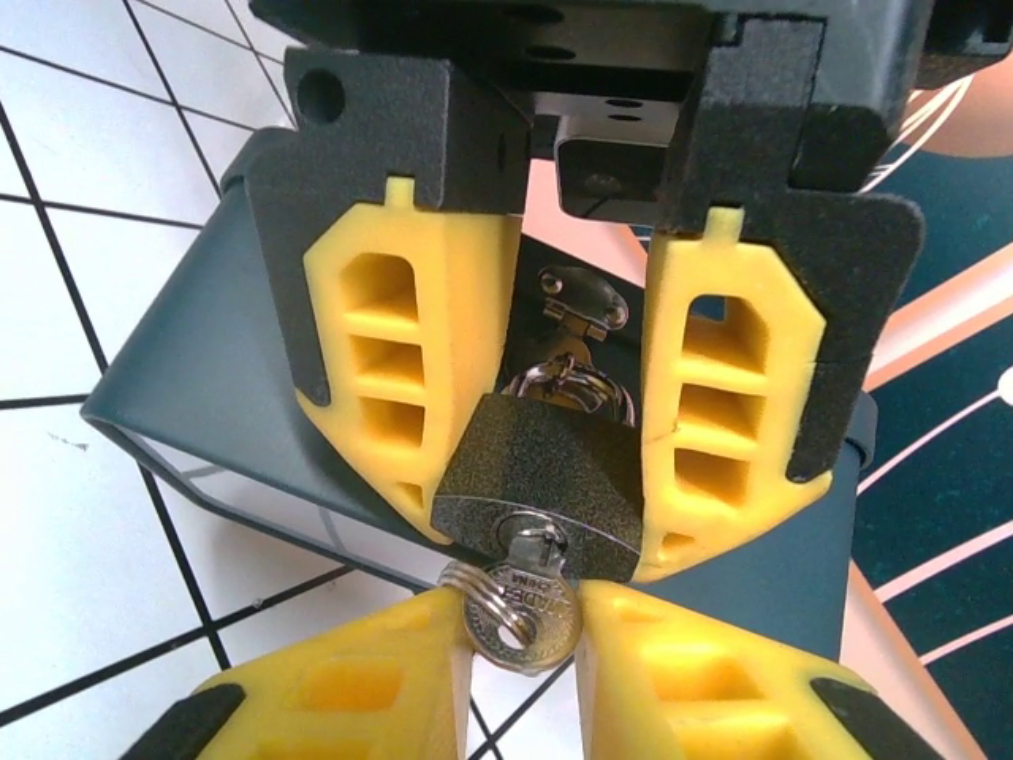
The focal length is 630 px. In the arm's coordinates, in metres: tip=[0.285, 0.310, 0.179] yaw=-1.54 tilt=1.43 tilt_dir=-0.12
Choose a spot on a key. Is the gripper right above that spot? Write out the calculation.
Key: at (521, 608)
Spot straight below the gripper: (519, 617)
Gap right in the image ≈ -0.005 m
Gap up in the image ≈ -0.003 m
Image right, in the arm's axes = (cos(yaw), sin(yaw)) = (cos(-1.54), sin(-1.54)) = (0.031, -1.000)
Image up, in the arm's axes = (-sin(yaw), cos(yaw)) = (1.000, 0.031)
Move = gap right × image right + gap up × image up = -0.005 × (0.031, -1.000) + (-0.003) × (1.000, 0.031) = (-0.003, 0.005) m
New position = tip + move = (0.285, 0.310) + (-0.003, 0.005) = (0.282, 0.315) m
Distance to move = √((-0.003)² + 0.005²) = 0.006 m
Lined up (within 0.02 m)? 0.006 < 0.02, so yes
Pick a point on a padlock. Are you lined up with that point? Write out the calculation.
Padlock: at (537, 477)
Spot straight below the gripper: (519, 617)
Gap right in the image ≈ -0.009 m, ignoring height (the point only appears right of the landing spot because of the viewpoint)
Gap up in the image ≈ 0.015 m
Image right, in the arm's axes = (cos(yaw), sin(yaw)) = (cos(-1.54), sin(-1.54)) = (0.031, -1.000)
Image up, in the arm's axes = (-sin(yaw), cos(yaw)) = (1.000, 0.031)
Move = gap right × image right + gap up × image up = -0.009 × (0.031, -1.000) + 0.015 × (1.000, 0.031) = (0.015, 0.009) m
New position = tip + move = (0.285, 0.310) + (0.015, 0.009) = (0.300, 0.319) m
Distance to move = √(0.015² + 0.009²) = 0.017 m
Lined up (within 0.02 m)? 0.017 < 0.02, so yes
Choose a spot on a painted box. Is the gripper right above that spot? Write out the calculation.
Painted box: at (192, 382)
Spot straight below the gripper: (519, 617)
Gap right in the image ≈ -0.053 m
Gap up in the image ≈ 0.044 m
Image right, in the arm's axes = (cos(yaw), sin(yaw)) = (cos(-1.54), sin(-1.54)) = (0.031, -1.000)
Image up, in the arm's axes = (-sin(yaw), cos(yaw)) = (1.000, 0.031)
Move = gap right × image right + gap up × image up = -0.053 × (0.031, -1.000) + 0.044 × (1.000, 0.031) = (0.042, 0.054) m
New position = tip + move = (0.285, 0.310) + (0.042, 0.054) = (0.327, 0.364) m
Distance to move = √(0.042² + 0.054²) = 0.068 m
Lined up (within 0.02 m)? 0.068 ≥ 0.02, so no
